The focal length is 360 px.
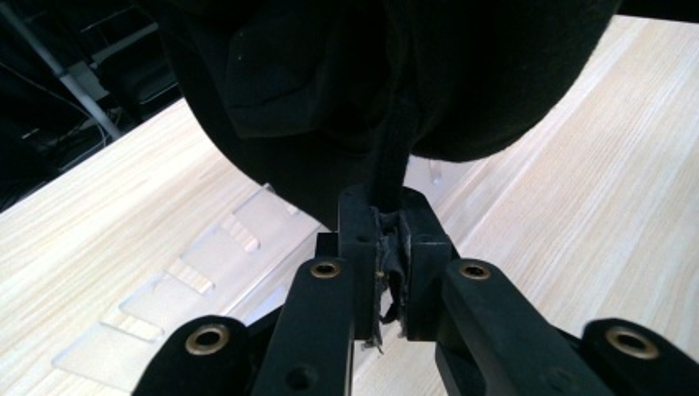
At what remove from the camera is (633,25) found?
0.374 meters

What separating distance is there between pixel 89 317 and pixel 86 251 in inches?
2.95

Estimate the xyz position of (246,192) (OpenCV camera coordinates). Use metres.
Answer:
(-0.095, -0.006, 0.329)

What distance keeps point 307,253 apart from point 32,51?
1531mm

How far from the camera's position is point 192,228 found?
31.4 cm

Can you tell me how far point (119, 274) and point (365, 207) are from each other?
286 millimetres

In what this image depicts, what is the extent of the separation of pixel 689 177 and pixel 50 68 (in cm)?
170.8

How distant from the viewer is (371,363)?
0.210m

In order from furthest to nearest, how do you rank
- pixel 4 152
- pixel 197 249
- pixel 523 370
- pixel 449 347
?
pixel 4 152 → pixel 197 249 → pixel 449 347 → pixel 523 370

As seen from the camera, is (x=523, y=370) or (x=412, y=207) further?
(x=412, y=207)

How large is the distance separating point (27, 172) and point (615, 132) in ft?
5.593

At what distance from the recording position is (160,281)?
0.661ft

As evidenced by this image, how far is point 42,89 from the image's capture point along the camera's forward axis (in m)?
1.372

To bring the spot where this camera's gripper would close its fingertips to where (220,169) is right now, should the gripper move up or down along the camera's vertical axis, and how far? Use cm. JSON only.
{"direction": "up", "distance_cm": 3.7}

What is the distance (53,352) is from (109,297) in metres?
0.048

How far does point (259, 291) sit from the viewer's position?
0.254m

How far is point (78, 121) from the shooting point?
1512 millimetres

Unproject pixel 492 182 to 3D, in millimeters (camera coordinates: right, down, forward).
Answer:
(111, -13, 279)

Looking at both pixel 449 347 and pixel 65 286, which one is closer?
pixel 449 347

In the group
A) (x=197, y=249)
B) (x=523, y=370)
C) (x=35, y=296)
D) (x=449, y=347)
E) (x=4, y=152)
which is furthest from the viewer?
(x=4, y=152)

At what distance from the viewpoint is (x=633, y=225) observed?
23.3 cm

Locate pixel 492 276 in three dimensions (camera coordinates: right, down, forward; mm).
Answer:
(29, 16, 72)

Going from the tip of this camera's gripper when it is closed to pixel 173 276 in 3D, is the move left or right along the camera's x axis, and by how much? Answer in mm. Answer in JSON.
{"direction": "left", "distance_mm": 113}

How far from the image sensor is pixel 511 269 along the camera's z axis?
0.230m

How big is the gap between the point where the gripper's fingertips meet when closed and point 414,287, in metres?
0.034

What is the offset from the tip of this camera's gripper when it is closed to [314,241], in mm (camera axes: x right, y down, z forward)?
(-37, 25, 158)
